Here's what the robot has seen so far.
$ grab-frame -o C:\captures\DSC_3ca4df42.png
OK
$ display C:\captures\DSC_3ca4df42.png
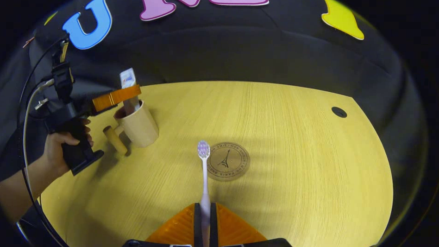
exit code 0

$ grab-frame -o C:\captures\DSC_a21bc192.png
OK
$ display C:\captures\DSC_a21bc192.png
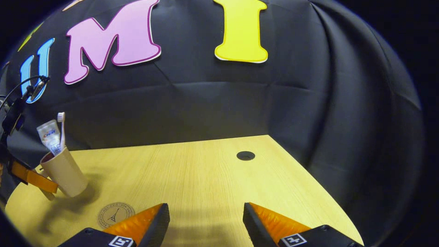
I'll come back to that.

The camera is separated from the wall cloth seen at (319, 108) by 491 mm.
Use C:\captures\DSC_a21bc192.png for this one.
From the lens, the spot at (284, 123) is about 509 mm away.
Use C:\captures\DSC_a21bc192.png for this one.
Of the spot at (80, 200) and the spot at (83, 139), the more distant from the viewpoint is the spot at (83, 139).
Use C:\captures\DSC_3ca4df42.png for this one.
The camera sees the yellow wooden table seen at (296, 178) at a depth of 218 mm.
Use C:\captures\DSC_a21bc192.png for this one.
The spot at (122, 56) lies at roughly 322 mm from the camera.
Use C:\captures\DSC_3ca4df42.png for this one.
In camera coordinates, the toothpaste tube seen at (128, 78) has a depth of 267 mm.
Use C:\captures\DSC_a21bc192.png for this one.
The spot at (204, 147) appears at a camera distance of 458 mm.
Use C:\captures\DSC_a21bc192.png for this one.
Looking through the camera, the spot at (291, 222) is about 84 mm away.
